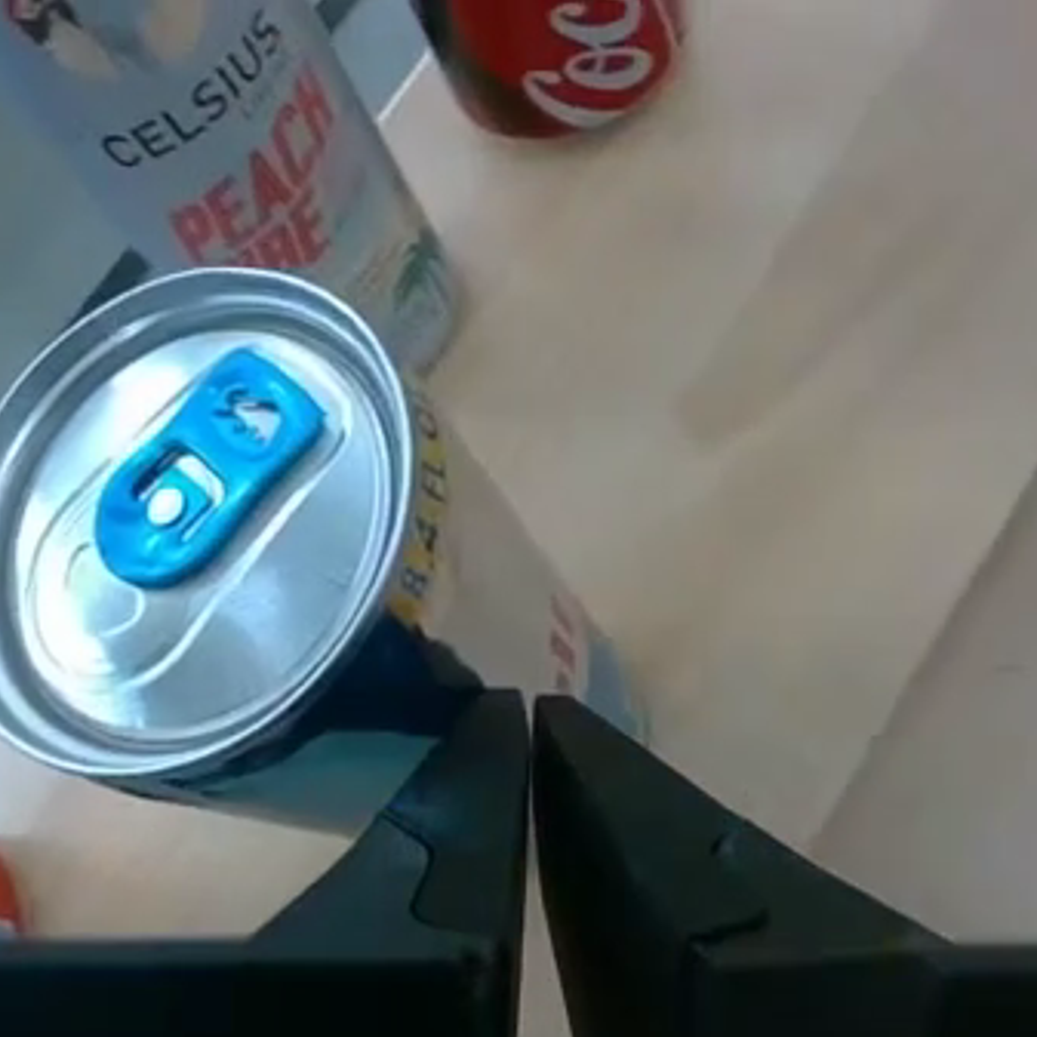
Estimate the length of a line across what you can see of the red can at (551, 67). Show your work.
Real size ≈ 5.6 cm
Edges: (444, 67), (672, 67)
Apparent size = 672 - 444 = 228 px
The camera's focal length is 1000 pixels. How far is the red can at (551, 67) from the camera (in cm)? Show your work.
Depth = focal length × real size / apparent size = 1000 × 5.6 / 228 = 24.6 cm
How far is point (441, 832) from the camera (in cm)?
7.1
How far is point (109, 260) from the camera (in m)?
1.58
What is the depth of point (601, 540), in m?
0.22
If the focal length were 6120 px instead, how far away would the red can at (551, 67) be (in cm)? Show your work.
Depth = focal length × real size / apparent size = 6120 × 5.6 / 228 = 150.3 cm
